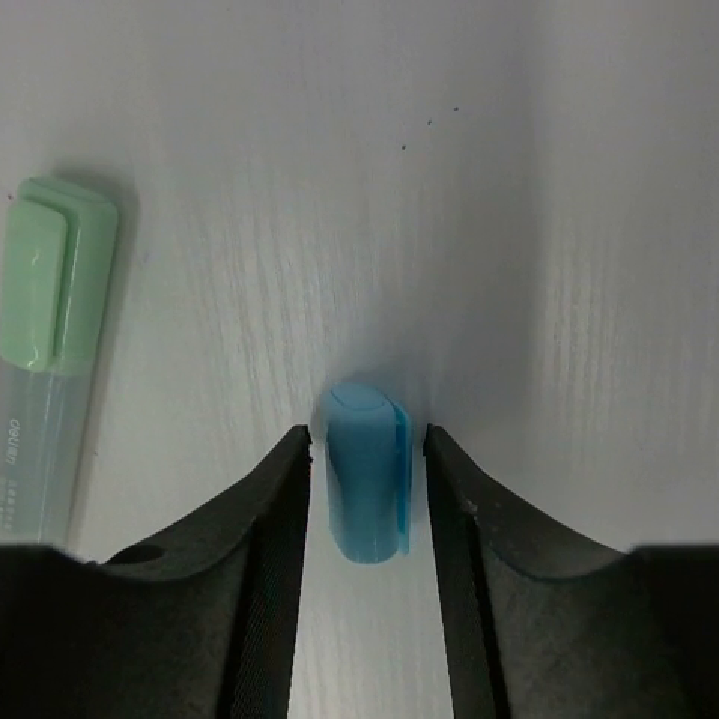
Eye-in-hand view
### Holding the small pale green cap at [62, 226] in place, does the gripper have to shift left to align with it horizontally? Write 1 for yes and 0 for no.
1

### Compared to the small pale green cap at [62, 226], which way vertically is the light blue pen cap at [369, 429] in the image, down or up?
Down.

### Seen from the wrist camera, is moving the light blue pen cap at [369, 429] toward the small pale green cap at [62, 226] a move to the right or to the left?
Left.

